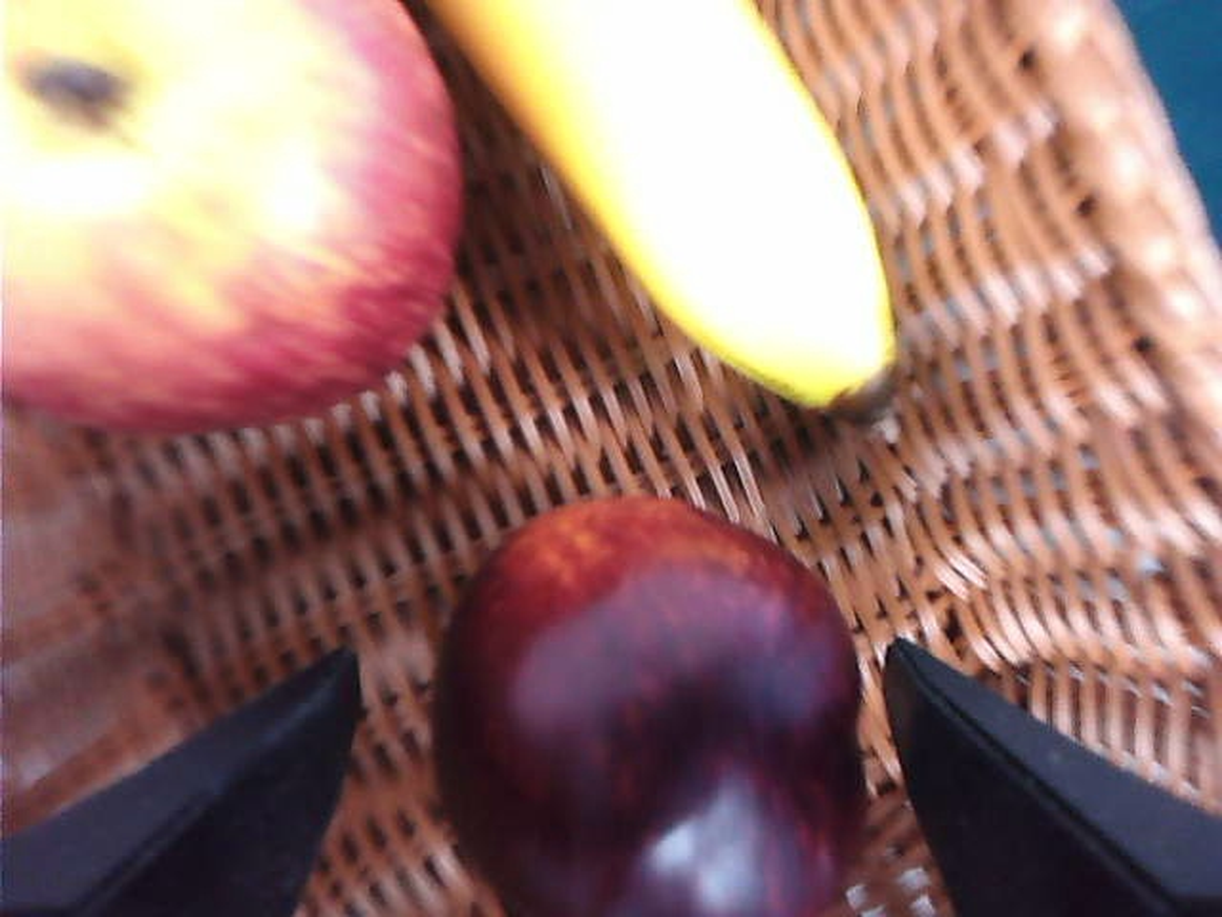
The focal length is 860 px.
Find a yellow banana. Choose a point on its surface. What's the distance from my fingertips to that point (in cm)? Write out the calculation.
Where the fingertips would meet: at (632, 667), depth: about 12.3 cm
Yellow banana: at (690, 191), depth: about 12.1 cm
Forward = object depth - fingertip depth = 12.1 - 12.3 = -0.2 cm
Right of the fingertips: about 0.8 cm
Down from the fingertips: about -6.7 cm
Straight-line distance = sqrt(forward^2 + right^2 + down^2) = sqrt((-0.2)^2 + 0.8^2 + (-6.7)^2) = 6.8 cm
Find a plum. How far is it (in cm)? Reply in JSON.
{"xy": [650, 707], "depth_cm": 10.1}
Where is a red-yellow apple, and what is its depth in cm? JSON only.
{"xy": [210, 213], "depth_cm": 9.1}
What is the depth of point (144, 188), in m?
0.09
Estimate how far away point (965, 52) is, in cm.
12.2
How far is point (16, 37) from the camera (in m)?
0.09
